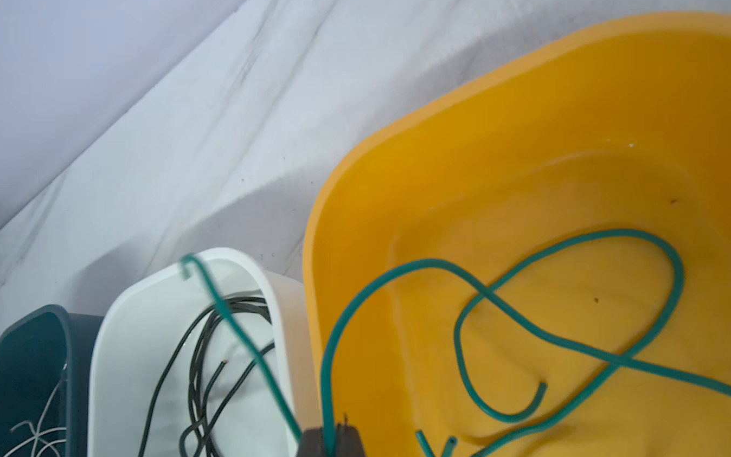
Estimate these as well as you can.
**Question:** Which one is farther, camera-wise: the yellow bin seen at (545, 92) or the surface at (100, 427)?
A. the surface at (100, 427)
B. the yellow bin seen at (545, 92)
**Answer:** A. the surface at (100, 427)

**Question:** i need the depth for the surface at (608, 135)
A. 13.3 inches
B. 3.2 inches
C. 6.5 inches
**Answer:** C. 6.5 inches

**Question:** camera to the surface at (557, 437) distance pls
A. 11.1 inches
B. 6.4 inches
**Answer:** B. 6.4 inches

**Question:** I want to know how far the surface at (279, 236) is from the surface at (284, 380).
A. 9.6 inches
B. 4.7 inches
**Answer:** B. 4.7 inches

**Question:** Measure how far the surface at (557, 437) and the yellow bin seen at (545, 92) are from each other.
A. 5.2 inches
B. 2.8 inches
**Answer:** A. 5.2 inches

